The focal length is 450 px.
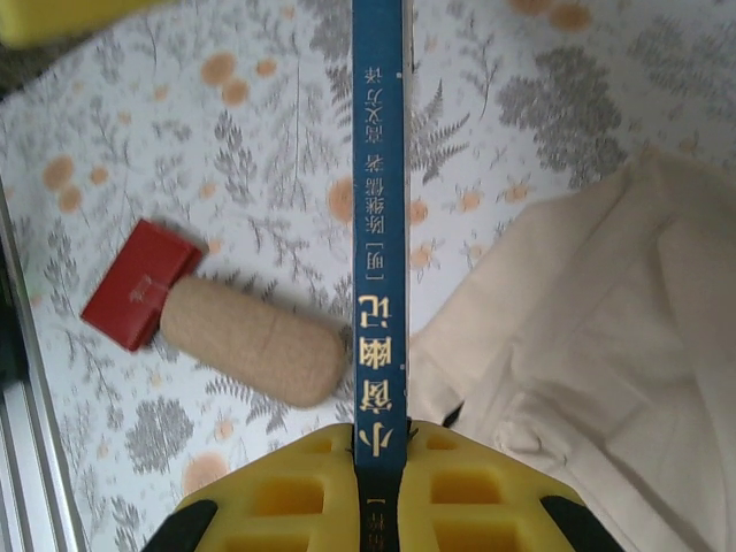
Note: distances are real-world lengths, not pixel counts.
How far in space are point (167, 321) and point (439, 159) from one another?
25.5 cm

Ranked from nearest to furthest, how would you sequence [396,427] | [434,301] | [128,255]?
[396,427]
[434,301]
[128,255]

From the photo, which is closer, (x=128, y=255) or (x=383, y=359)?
(x=383, y=359)

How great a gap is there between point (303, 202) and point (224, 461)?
0.712 feet

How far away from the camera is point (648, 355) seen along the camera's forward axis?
0.251 meters

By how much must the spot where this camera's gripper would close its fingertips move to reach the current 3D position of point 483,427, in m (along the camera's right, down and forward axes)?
(0.067, 0.056, 0.177)

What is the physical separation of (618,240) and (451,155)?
14.9cm

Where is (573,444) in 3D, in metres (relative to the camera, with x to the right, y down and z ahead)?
(0.104, 0.087, 0.229)

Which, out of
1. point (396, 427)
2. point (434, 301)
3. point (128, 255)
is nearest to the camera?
point (396, 427)

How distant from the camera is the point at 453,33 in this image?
39.8 centimetres

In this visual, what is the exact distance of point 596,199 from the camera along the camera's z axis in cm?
28.4

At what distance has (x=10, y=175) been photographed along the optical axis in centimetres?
48.7

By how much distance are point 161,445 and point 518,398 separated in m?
0.279

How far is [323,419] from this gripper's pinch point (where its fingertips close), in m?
0.253

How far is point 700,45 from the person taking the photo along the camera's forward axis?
1.119 ft

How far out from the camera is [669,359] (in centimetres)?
24.5

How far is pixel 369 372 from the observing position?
2.86 inches

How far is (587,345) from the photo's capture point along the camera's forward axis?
0.267 metres

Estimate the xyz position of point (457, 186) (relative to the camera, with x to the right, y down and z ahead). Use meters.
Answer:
(0.068, -0.071, 0.358)

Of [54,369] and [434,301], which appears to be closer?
[434,301]

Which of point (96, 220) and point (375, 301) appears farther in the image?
point (96, 220)

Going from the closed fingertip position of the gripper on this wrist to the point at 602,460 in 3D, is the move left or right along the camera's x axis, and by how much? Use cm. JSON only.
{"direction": "right", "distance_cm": 11.4}

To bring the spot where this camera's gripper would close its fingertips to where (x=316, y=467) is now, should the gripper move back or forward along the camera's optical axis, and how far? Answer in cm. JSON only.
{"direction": "back", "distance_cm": 2.1}

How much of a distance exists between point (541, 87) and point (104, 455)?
46.9 cm

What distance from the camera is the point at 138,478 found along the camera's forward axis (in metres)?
0.354

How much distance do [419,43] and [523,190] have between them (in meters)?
0.174

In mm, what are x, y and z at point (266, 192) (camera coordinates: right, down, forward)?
(-94, -74, 400)
